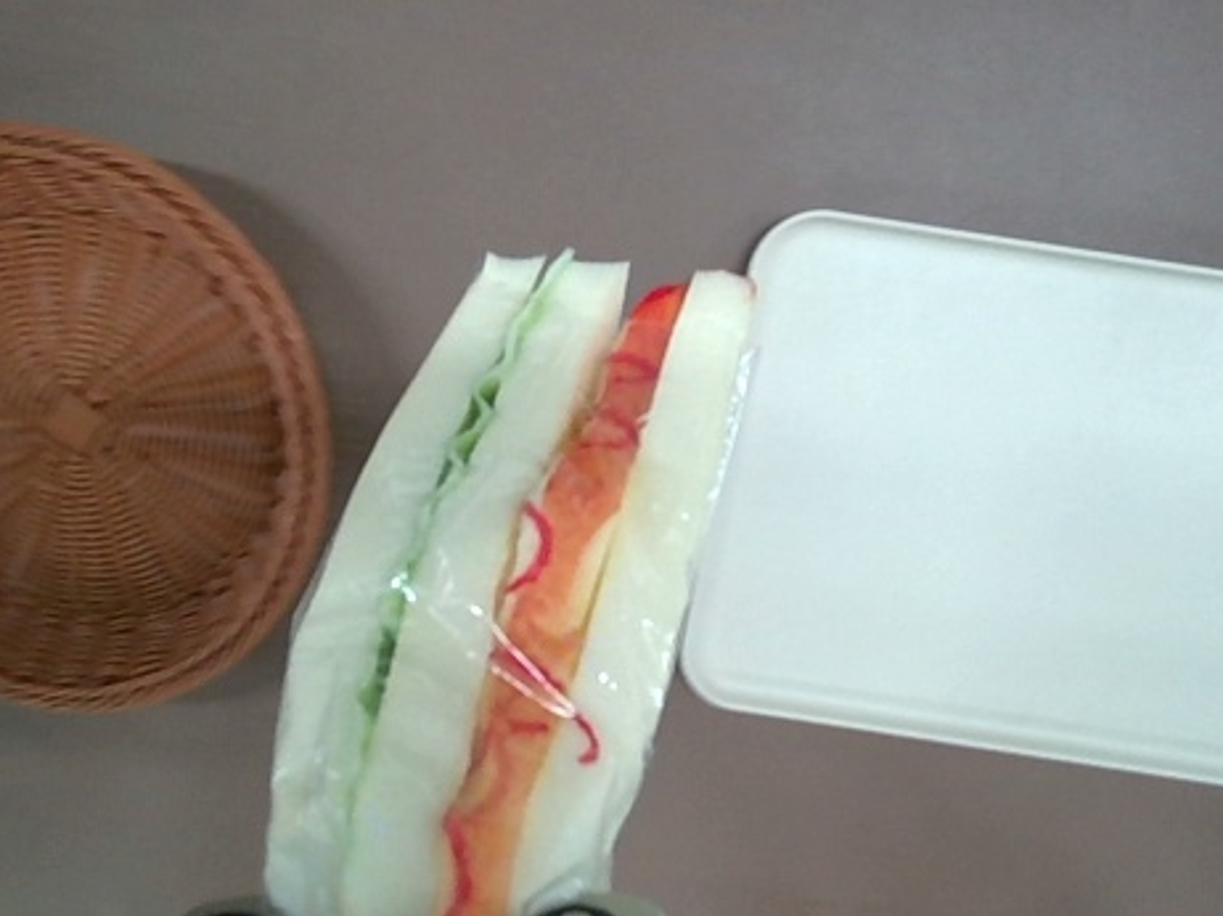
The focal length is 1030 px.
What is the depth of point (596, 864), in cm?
11.8
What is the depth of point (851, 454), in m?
0.537
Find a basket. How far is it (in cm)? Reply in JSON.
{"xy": [27, 401], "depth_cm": 55.0}
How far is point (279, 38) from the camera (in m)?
0.507
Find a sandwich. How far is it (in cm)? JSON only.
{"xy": [504, 655], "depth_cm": 12.3}
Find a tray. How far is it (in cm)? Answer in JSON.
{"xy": [1060, 509], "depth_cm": 53.6}
